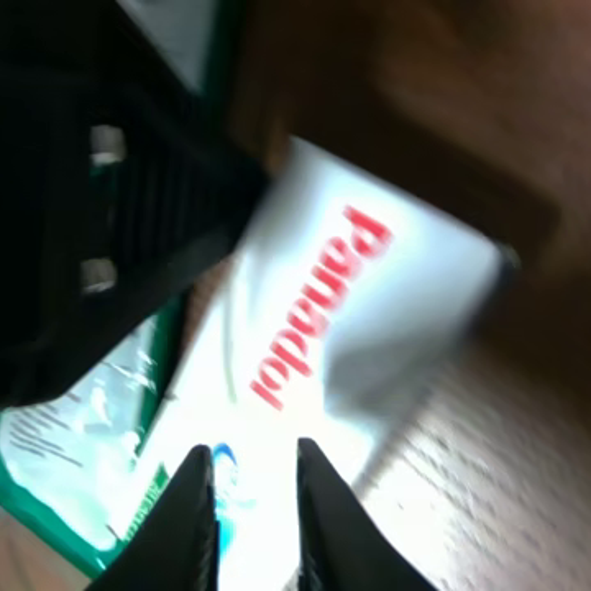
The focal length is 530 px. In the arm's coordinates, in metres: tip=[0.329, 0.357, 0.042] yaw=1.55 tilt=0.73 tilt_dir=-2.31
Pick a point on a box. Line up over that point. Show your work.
Box: at (353, 330)
Going straight down, the gripper lands at: (342, 438)
Error right in the image ~ 0.004 m
Error up in the image ~ 0.027 m
Image right, in the arm's axes = (cos(yaw), sin(yaw)) = (cos(1.55), sin(1.55)) = (0.021, 1.000)
Image up, in the arm's axes = (-sin(yaw), cos(yaw)) = (-1.000, 0.021)
Move = error right * image right + error up * image up = 0.004 * (0.021, 1.000) + 0.027 * (-1.000, 0.021) = (-0.027, 0.005) m
New position = tip + move = (0.329, 0.357) + (-0.027, 0.005) = (0.302, 0.362) m
Distance to move = sqrt((-0.027)**2 + 0.005**2) = 0.027 m
Lined up already (within 0.02 m)? 0.027 >= 0.02, so no
